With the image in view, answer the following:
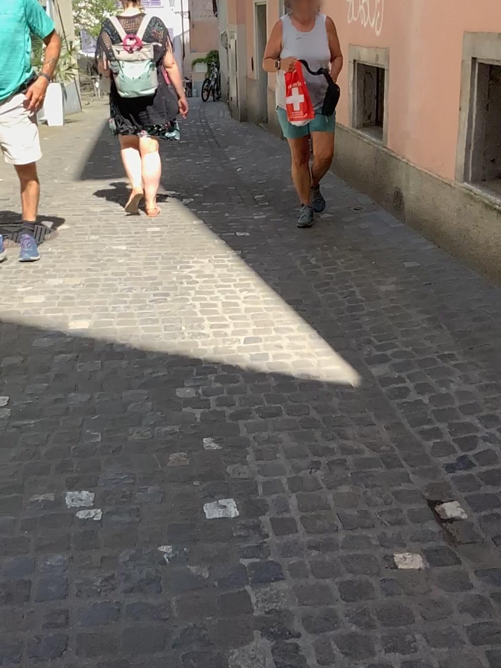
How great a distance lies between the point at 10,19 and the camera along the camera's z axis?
439cm

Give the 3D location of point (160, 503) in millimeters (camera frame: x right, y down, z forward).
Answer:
(-264, 497, 2449)

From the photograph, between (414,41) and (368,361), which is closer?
(368,361)

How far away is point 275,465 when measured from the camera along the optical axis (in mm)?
2661

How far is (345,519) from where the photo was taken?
2398 millimetres

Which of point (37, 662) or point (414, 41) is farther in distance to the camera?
point (414, 41)

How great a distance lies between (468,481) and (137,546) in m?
1.02

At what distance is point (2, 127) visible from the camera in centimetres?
467

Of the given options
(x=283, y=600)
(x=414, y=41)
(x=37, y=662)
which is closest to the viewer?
(x=37, y=662)

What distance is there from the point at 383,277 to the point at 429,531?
86.5 inches

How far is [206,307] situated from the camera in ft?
13.3

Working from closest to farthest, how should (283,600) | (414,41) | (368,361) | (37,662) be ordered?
(37,662), (283,600), (368,361), (414,41)

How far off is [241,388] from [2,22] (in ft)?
8.46

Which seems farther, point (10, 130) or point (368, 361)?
point (10, 130)

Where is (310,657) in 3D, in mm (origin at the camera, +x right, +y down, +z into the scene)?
(133, 720, 1897)

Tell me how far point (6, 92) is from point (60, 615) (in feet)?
11.0

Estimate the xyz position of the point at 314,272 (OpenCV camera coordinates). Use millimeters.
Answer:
(350, -334, 4509)

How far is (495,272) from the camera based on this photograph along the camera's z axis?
402cm

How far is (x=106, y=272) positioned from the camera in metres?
4.54

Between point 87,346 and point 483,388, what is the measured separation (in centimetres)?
165

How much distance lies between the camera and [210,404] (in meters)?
3.06

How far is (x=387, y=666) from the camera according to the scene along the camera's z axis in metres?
1.88

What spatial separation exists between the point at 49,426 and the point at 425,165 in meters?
2.79
